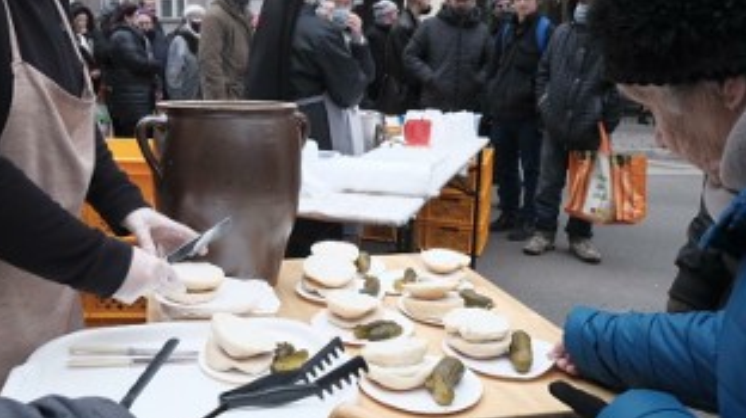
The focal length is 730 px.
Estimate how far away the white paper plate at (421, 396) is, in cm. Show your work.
Opposite edges: (365, 396), (484, 391)
Actual size: about 22.1 cm
Apparent size = sqrt((484 - 365)^2 + (396 - 391)^2) = 119 px
Distance = focal length * actual size / apparent size = 730 * 22.1 / 119 = 135.6 cm
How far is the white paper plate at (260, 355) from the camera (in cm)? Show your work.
Opposite edges: (202, 338), (328, 343)
Actual size: about 25.6 cm
Apparent size = sqrt((328 - 202)^2 + (343 - 338)^2) = 126 px
Distance = focal length * actual size / apparent size = 730 * 25.6 / 126 = 148.3 cm
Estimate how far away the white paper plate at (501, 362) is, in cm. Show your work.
Opposite edges: (444, 350), (553, 346)
Actual size: about 22.5 cm
Apparent size = sqrt((553 - 444)^2 + (350 - 346)^2) = 109 px
Distance = focal length * actual size / apparent size = 730 * 22.5 / 109 = 150.7 cm
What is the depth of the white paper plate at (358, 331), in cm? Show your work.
Opposite edges: (315, 324), (415, 325)
Actual size: about 23.2 cm
Apparent size = sqrt((415 - 315)^2 + (325 - 324)^2) = 100 px
Distance = focal length * actual size / apparent size = 730 * 23.2 / 100 = 169.4 cm
